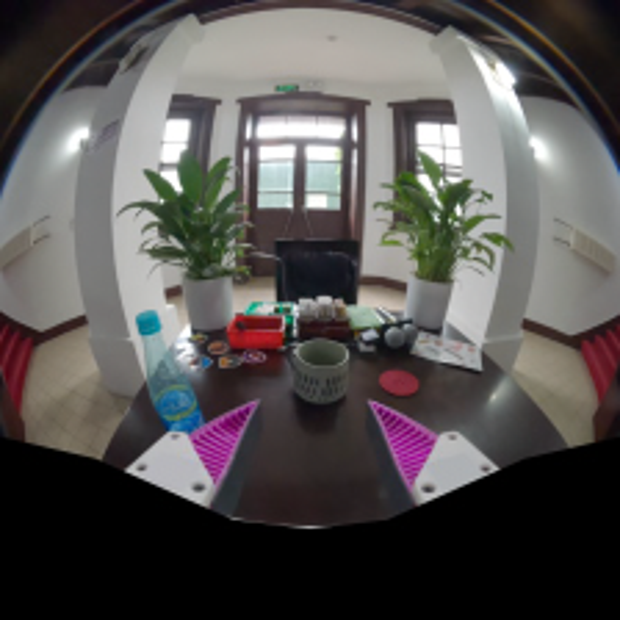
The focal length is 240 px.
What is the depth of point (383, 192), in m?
3.058
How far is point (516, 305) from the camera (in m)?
1.028
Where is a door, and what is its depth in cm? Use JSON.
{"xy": [300, 178], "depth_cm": 325.3}
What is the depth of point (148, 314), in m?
0.231
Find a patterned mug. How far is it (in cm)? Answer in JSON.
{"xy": [322, 369], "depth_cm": 38.8}
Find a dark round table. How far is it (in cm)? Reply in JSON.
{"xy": [311, 458], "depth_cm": 30.9}
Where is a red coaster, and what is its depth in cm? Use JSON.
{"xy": [399, 383], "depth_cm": 47.5}
